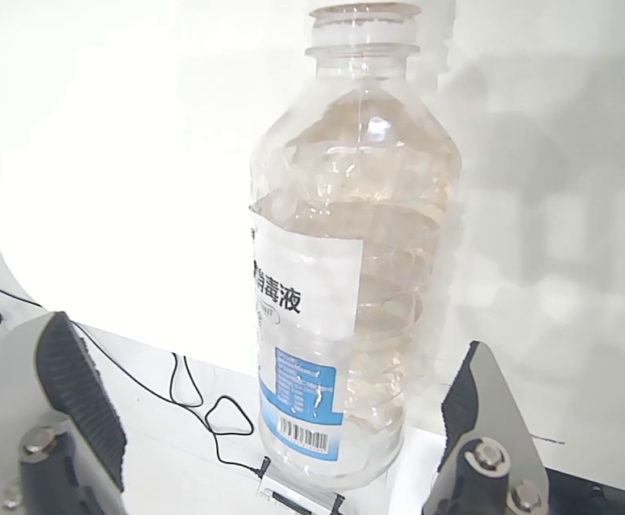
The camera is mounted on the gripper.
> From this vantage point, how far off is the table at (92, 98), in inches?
8 in.
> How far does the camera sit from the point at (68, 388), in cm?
The depth is 9 cm.
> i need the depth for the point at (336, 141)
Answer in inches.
4 in or so.
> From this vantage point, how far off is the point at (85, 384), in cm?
10 cm.
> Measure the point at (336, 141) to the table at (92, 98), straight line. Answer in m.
Around 0.16 m, point to point.
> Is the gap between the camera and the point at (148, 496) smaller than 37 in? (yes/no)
no
